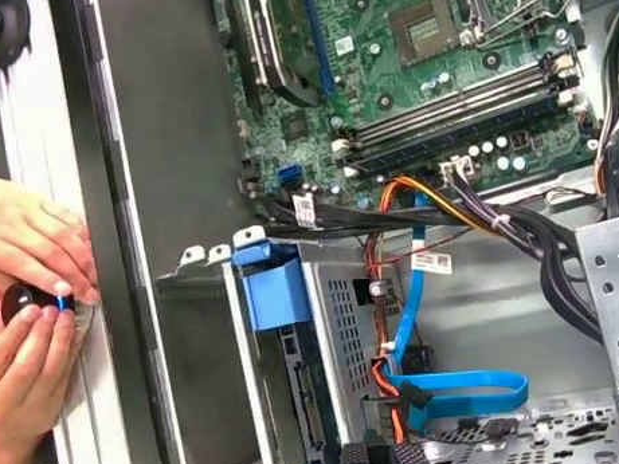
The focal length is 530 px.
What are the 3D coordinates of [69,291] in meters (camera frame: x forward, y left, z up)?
(0.498, 0.219, -0.055)

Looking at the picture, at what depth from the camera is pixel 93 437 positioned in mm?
517

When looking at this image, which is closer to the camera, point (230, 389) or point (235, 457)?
point (235, 457)

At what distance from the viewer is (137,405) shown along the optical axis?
260mm

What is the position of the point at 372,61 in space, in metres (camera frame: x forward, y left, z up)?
(0.389, -0.046, 0.123)

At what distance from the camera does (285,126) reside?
0.417 meters

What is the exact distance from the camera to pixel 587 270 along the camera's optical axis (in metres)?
0.184

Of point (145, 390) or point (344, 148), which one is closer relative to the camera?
point (145, 390)

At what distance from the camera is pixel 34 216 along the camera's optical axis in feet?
1.702

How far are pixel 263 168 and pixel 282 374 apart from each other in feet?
0.696

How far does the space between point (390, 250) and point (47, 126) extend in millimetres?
394

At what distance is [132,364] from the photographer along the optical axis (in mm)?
263

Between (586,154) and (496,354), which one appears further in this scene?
(496,354)

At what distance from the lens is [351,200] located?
38.6cm

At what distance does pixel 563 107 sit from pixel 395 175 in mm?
112

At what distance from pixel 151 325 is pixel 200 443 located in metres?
0.073

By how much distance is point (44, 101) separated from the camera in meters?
0.574

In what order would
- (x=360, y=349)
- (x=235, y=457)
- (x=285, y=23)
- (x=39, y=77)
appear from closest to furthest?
(x=360, y=349) → (x=235, y=457) → (x=285, y=23) → (x=39, y=77)

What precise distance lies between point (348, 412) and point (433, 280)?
153 mm

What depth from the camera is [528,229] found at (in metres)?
0.280

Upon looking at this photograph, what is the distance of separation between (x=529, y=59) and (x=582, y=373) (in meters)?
0.205

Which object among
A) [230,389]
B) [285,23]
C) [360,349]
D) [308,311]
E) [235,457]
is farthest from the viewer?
[285,23]

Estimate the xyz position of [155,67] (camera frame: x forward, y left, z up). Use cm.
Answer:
(34.5, 9.6, 10.2)
